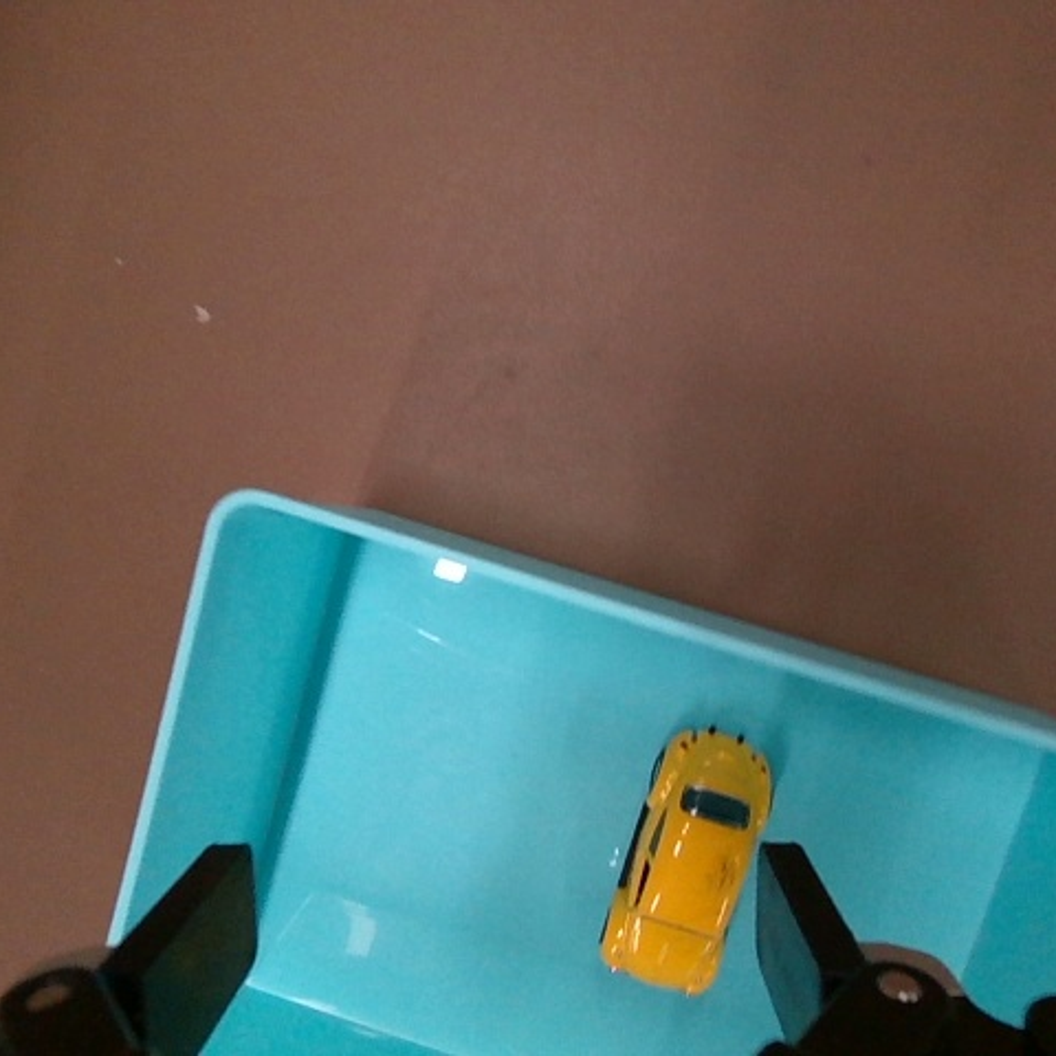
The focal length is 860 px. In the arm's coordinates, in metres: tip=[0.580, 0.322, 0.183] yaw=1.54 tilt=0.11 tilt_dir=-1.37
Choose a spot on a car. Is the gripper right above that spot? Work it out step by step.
Car: at (687, 887)
Where the gripper would land: (581, 650)
Offset right in the image ≈ 0.039 m
Offset up in the image ≈ -0.073 m
Image right, in the arm's axes = (cos(yaw), sin(yaw)) = (cos(1.54), sin(1.54)) = (0.031, 1.000)
Image up, in the arm's axes = (-sin(yaw), cos(yaw)) = (-1.000, 0.031)
Move = offset right × image right + offset up × image up = 0.039 × (0.031, 1.000) + (-0.073) × (-1.000, 0.031) = (0.074, 0.037) m
Goal = tip + move = (0.580, 0.322) + (0.074, 0.037) = (0.654, 0.359) m
Distance to move = √(0.074² + 0.037²) = 0.083 m
Lined up (within 0.02 m)? 0.083 ≥ 0.02, so no
